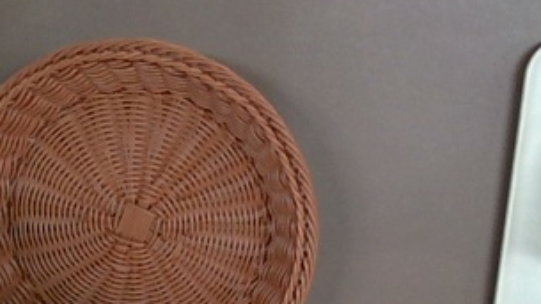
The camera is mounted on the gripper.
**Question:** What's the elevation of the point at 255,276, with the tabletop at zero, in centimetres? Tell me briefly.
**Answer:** Measured up from the tabletop, the point at 255,276 is at 1.7 centimeters.

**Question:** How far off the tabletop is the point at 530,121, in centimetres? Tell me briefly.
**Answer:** Relative to the tabletop, the height of the point at 530,121 is 0.0 centimeters.

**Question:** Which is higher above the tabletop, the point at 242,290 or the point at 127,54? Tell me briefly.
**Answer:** The one that's higher is the point at 127,54.

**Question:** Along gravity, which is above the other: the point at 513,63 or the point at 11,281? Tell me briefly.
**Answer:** The one that's higher is the point at 11,281.

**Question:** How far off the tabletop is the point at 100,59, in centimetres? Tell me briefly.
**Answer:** Measured up from the tabletop, the point at 100,59 is at 5.9 centimeters.

